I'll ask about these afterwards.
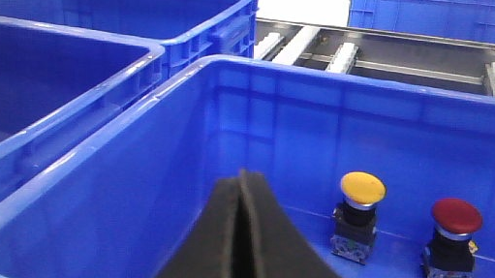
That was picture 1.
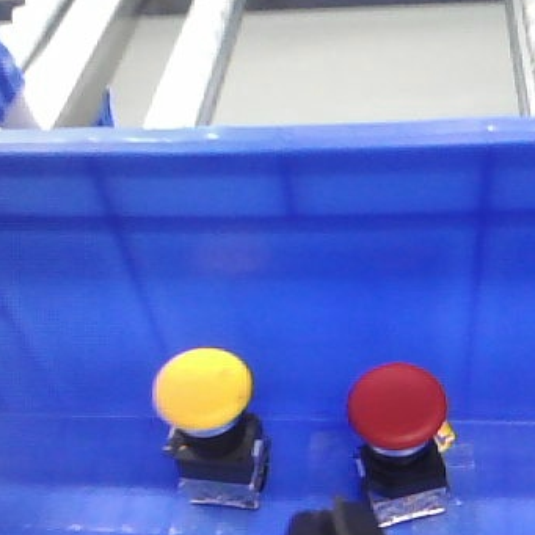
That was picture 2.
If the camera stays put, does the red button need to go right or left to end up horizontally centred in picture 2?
Left.

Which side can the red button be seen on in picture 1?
Right.

